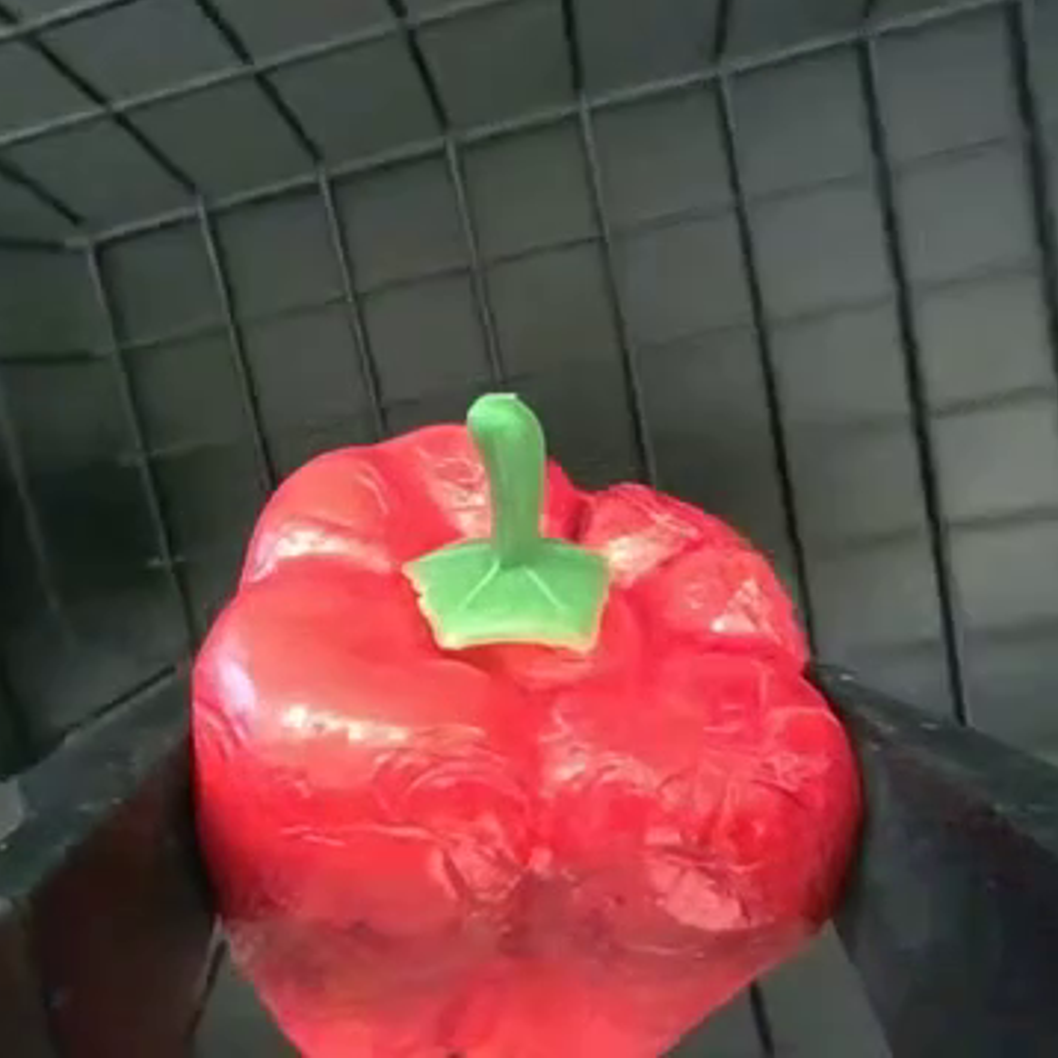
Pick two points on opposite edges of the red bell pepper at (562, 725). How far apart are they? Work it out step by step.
True size ≈ 6.0 cm
Opposite edges: (193, 725), (840, 725)
Size in pixels = 840 - 193 = 647 px
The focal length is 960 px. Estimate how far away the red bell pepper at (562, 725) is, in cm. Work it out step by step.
Distance from the camera = focal length · true size / size in pixels = 960 · 6.0 / 647 = 8.9 cm
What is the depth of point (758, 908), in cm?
8.3
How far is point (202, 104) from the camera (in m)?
0.214
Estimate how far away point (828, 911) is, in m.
0.087
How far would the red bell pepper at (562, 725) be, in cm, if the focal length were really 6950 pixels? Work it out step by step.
Distance from the camera = focal length · true size / size in pixels = 6950 · 6.0 / 647 = 64.5 cm
